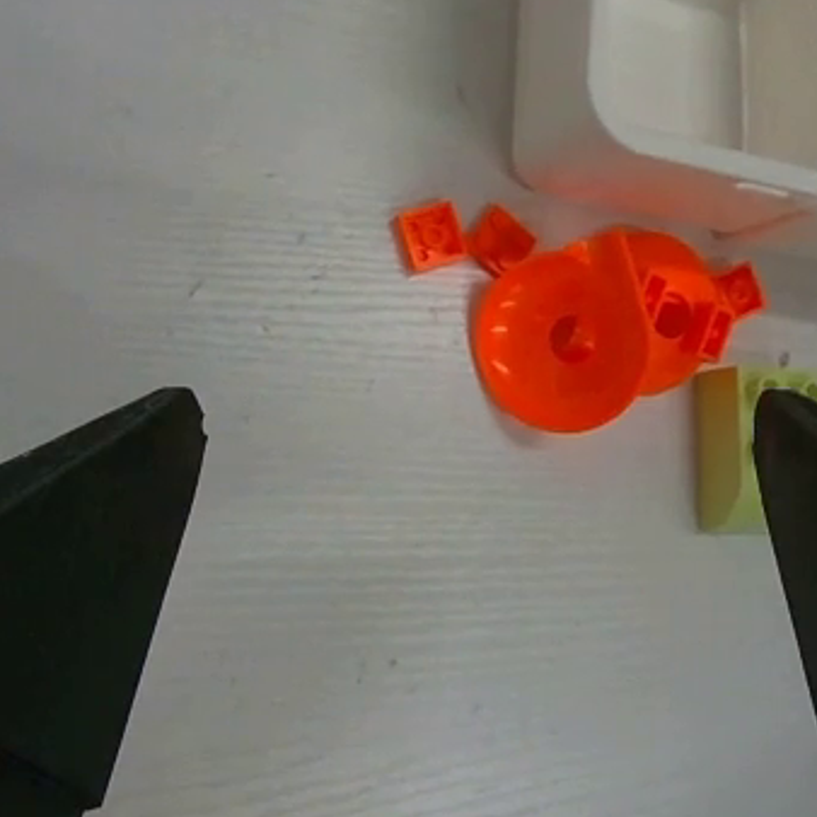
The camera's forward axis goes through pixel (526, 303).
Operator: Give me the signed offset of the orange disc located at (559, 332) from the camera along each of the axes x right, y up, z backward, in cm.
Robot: (0.9, -0.8, -25.2)
